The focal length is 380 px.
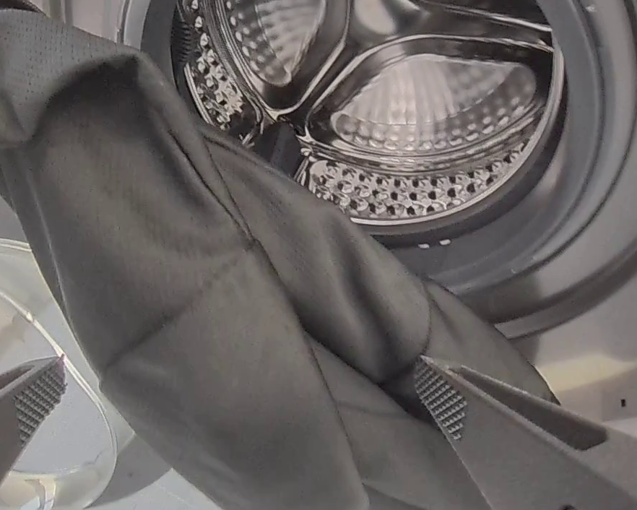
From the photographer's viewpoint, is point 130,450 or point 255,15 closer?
point 130,450

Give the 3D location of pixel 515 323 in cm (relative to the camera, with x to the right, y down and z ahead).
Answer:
(16.5, 6.1, 31.1)

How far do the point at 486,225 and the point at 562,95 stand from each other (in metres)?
0.118

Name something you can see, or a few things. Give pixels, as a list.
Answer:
- garment (215, 313)

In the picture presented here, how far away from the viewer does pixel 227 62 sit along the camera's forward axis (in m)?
0.503

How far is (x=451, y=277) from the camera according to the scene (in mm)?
295

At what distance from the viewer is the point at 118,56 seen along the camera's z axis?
0.085 m

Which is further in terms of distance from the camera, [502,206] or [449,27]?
[449,27]

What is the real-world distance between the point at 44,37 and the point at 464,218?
1.058 ft

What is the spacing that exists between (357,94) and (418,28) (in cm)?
13.4

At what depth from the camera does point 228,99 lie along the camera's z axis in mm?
518

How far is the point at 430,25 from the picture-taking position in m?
0.399

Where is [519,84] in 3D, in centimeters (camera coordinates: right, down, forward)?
(26.6, -20.0, 43.1)

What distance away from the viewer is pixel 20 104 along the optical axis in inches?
2.93

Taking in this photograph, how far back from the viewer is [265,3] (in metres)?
0.440

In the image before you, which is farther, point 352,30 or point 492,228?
point 352,30

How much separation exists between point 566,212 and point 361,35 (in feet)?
1.128

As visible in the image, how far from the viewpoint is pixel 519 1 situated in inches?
14.03
